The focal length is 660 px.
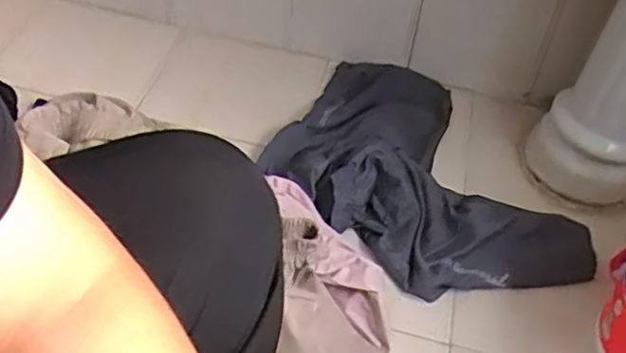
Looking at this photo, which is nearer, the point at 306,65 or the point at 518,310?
the point at 518,310

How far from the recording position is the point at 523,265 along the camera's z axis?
100.4 centimetres

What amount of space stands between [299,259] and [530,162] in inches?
27.03

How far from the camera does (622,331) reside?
865mm

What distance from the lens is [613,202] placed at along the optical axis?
1.16m

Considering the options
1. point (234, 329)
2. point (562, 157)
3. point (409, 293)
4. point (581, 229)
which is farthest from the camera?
point (562, 157)

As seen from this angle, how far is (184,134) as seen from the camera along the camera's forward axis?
434 millimetres

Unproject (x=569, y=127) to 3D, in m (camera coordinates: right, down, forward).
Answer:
(0.462, -0.088, 1.189)

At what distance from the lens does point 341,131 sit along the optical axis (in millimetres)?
1196

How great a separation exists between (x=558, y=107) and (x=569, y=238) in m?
0.27

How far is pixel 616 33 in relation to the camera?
103.4 centimetres

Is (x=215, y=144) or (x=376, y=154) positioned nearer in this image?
(x=215, y=144)

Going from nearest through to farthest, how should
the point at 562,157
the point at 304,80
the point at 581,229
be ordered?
the point at 581,229 < the point at 562,157 < the point at 304,80

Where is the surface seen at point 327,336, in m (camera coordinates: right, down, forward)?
(0.017, 0.182, 0.753)

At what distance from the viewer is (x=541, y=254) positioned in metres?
1.02

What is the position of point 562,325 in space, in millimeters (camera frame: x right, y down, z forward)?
(359, 213, 948)

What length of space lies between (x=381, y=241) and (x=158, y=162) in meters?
0.63

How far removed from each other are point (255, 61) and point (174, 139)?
97.8 centimetres

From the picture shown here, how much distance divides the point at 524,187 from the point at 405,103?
0.27 metres

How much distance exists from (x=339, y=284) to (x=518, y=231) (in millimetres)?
342

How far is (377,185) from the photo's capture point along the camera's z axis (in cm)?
104.6

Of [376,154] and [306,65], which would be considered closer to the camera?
[376,154]

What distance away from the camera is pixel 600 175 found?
45.31 inches
